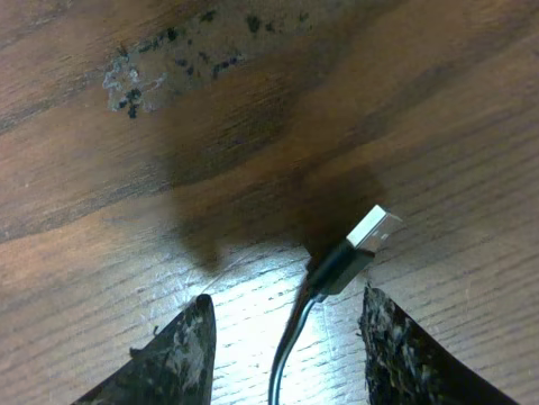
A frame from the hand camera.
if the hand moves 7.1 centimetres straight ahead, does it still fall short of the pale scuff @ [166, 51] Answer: no
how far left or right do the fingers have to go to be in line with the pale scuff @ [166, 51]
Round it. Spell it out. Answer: three centimetres left
